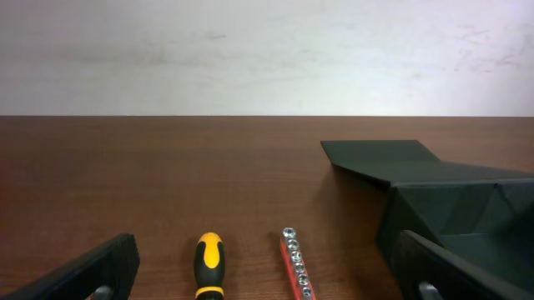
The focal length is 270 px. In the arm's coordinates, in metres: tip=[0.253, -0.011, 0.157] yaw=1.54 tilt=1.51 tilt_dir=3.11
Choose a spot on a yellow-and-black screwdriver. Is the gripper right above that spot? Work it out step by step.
Yellow-and-black screwdriver: at (209, 267)
Going straight down, the gripper lands: below the image
Gap right in the image ≈ -0.049 m
Gap up in the image ≈ 0.099 m
Image right, in the arm's axes = (cos(yaw), sin(yaw)) = (cos(1.54), sin(1.54)) = (0.031, 1.000)
Image up, in the arm's axes = (-sin(yaw), cos(yaw)) = (-1.000, 0.031)
Move = gap right × image right + gap up × image up = -0.049 × (0.031, 1.000) + 0.099 × (-1.000, 0.031) = (-0.101, -0.046) m
Goal = tip + move = (0.253, -0.011) + (-0.101, -0.046) = (0.152, -0.057) m
Distance to move = √((-0.101)² + (-0.046)²) = 0.111 m
Lined up (within 0.02 m)? 0.111 ≥ 0.02, so no
